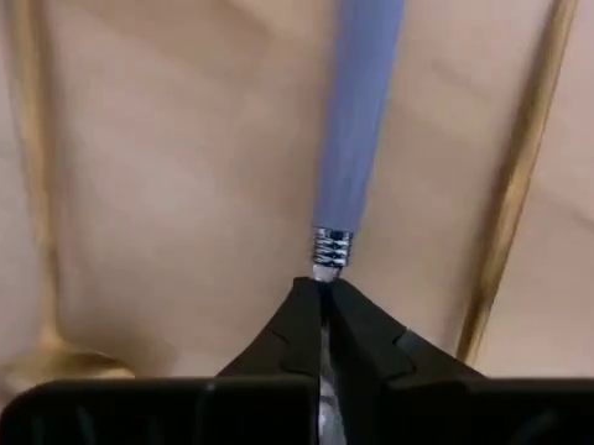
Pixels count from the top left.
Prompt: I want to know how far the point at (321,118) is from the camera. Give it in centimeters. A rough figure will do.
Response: 11 cm.

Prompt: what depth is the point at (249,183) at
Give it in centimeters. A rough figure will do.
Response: 11 cm.

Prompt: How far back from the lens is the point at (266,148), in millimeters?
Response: 112 mm.

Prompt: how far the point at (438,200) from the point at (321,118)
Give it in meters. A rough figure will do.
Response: 0.04 m.

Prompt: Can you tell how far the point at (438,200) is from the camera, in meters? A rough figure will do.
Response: 0.12 m.

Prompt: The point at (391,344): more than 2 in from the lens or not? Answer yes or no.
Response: Yes.

